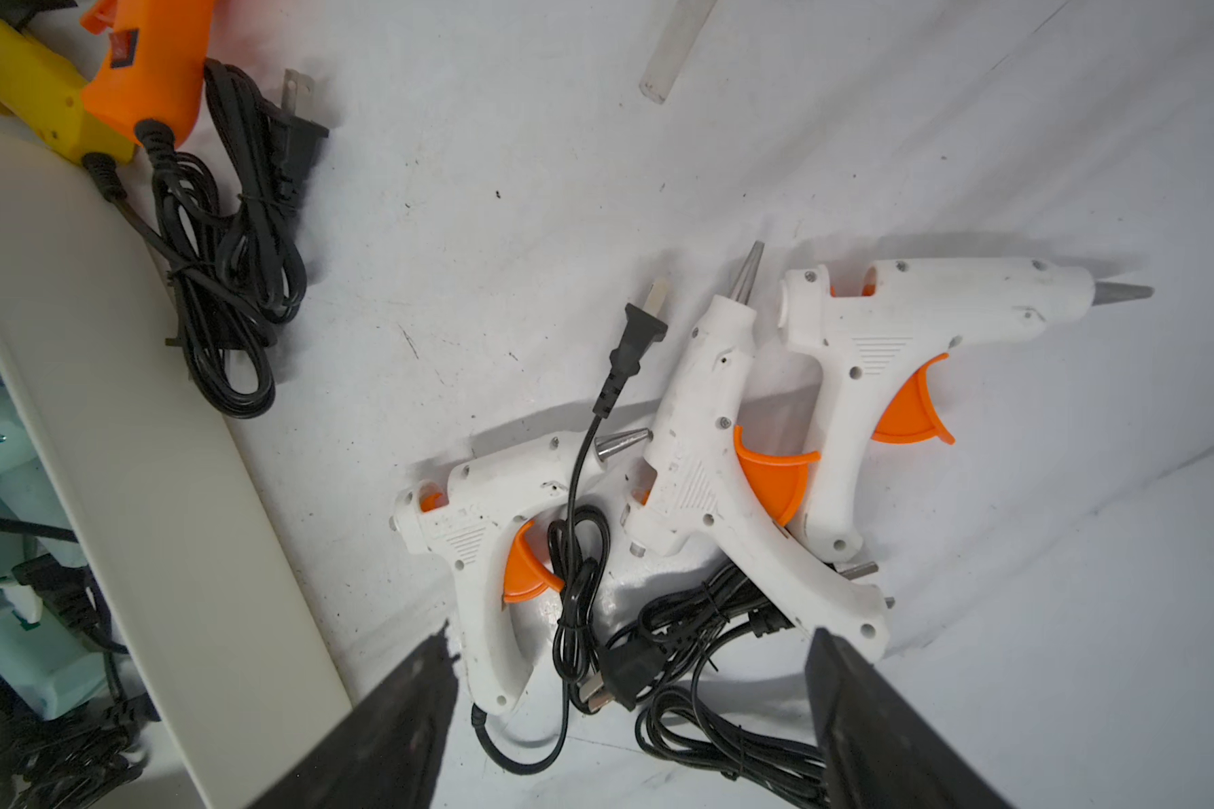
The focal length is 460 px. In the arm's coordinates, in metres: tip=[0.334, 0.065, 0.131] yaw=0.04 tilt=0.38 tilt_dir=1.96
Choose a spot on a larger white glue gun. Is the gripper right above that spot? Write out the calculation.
Larger white glue gun: pixel (700, 498)
Going straight down, the gripper lands at: (670, 506)
Gap right in the image ≈ 0.012 m
Gap up in the image ≈ 0.005 m
Image right, in the arm's axes = (cos(yaw), sin(yaw)) = (cos(0.04), sin(0.04)) = (0.999, 0.040)
Image up, in the arm's axes = (-sin(yaw), cos(yaw)) = (-0.040, 0.999)
Move = gap right × image right + gap up × image up = 0.012 × (0.999, 0.040) + 0.005 × (-0.040, 0.999) = (0.012, 0.005) m
Goal = tip + move = (0.334, 0.065) + (0.012, 0.005) = (0.346, 0.070) m
Length of the move = √(0.012² + 0.005²) = 0.013 m
Lined up (within 0.02 m)? 0.013 < 0.02, so yes
